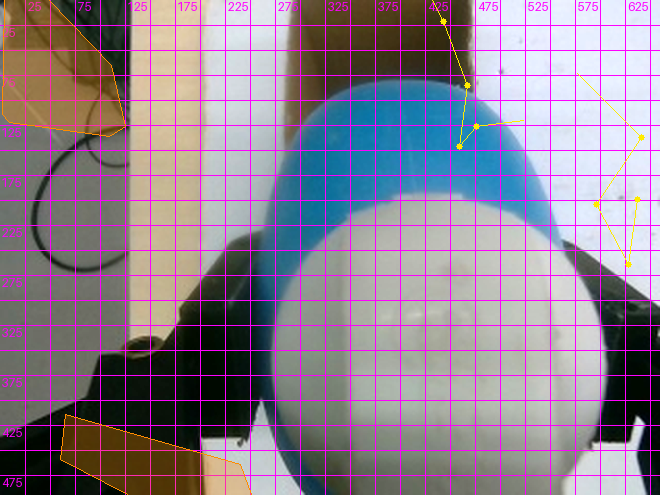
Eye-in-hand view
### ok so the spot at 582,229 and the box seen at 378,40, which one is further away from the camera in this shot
The spot at 582,229, I'd say.

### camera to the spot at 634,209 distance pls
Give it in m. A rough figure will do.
0.36 metres or so.

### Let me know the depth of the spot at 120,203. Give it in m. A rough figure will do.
1.18 metres from the camera.

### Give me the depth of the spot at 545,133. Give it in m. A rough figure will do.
It's roughly 0.38 metres from the lens.

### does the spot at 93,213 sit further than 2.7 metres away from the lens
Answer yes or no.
no

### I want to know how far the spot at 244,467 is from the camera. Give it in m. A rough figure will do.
Looks like 0.40 metres.

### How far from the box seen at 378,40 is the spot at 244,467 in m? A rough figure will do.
0.37 metres or so.

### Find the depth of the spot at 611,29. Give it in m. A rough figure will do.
About 0.37 metres.

